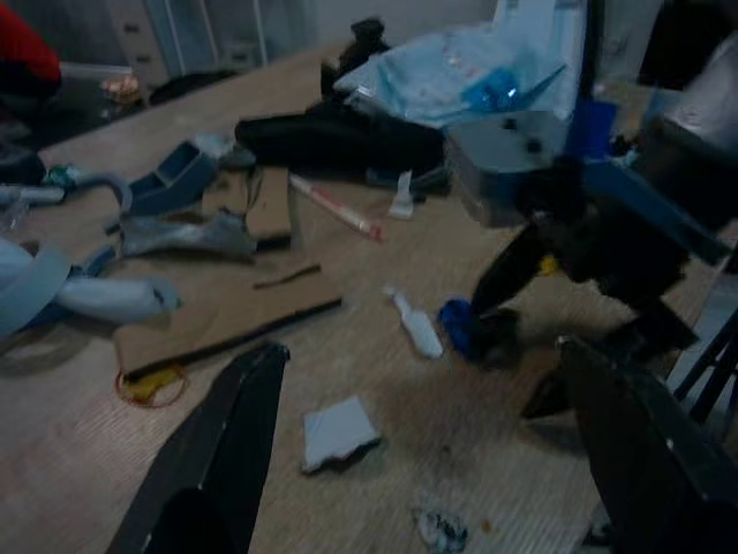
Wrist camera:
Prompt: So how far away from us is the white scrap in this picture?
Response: Approximately 25 centimeters

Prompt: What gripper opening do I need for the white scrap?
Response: Approximately 4 centimeters

